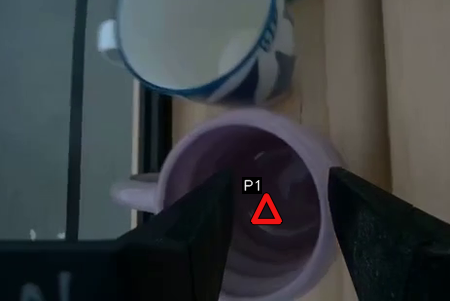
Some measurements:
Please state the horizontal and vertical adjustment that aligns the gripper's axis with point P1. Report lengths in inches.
Left: 0.2 in, then down: 1.6 in.
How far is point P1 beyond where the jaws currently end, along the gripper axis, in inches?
1.8 in.
